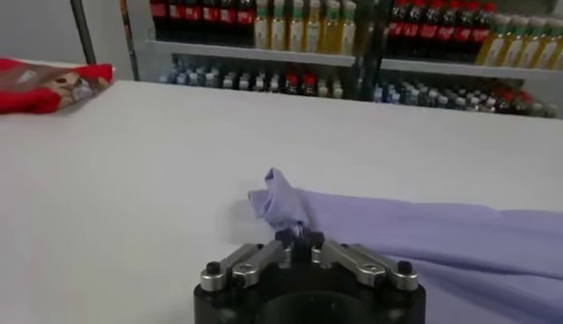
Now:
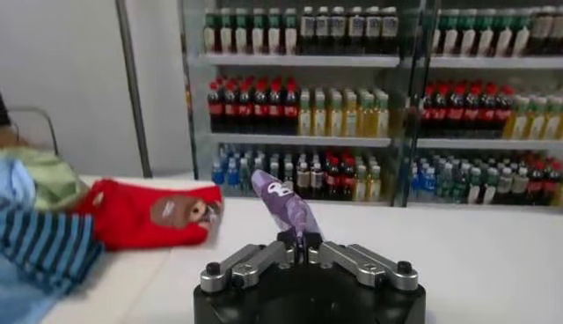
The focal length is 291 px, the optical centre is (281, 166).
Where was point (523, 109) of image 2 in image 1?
[502, 30]
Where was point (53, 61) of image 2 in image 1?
out of view
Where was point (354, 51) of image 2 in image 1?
out of view
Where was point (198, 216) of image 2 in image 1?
[61, 85]
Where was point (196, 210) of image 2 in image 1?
[62, 80]
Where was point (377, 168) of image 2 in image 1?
[340, 91]
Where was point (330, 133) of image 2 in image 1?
[289, 47]
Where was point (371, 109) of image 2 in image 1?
[336, 20]
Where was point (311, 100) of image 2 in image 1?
[269, 6]
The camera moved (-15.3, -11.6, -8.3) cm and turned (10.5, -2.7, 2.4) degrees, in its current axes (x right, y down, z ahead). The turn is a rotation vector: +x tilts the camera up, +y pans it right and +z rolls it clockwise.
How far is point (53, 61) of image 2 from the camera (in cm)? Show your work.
Same point in image 1: out of view, so can't triangulate
Depth ≈ 189.1 cm
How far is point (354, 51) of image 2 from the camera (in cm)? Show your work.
Same point in image 1: out of view, so can't triangulate
Depth ≈ 128.2 cm
